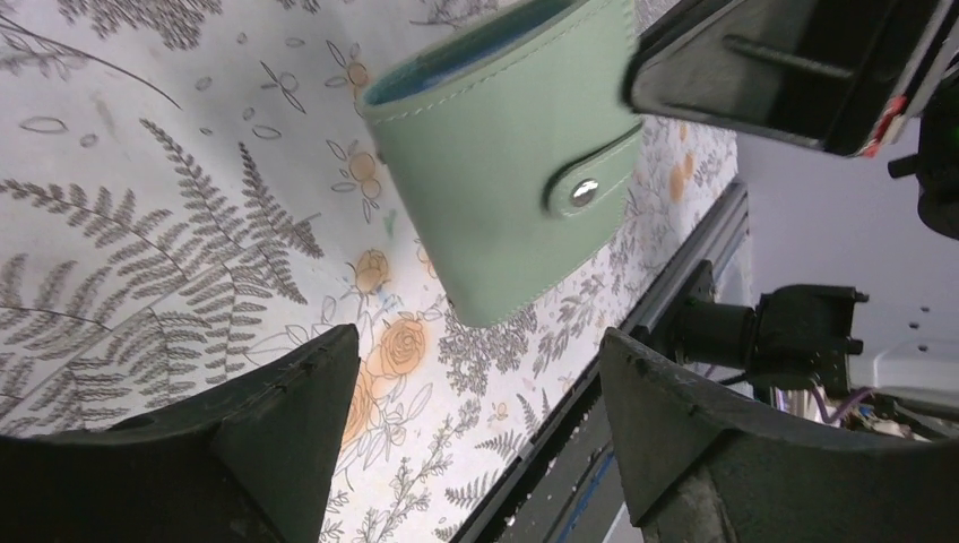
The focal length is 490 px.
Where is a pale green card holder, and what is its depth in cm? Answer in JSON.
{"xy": [504, 127], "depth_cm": 12.3}
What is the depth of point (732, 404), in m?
0.087
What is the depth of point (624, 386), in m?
0.121
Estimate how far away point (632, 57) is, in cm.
13.3
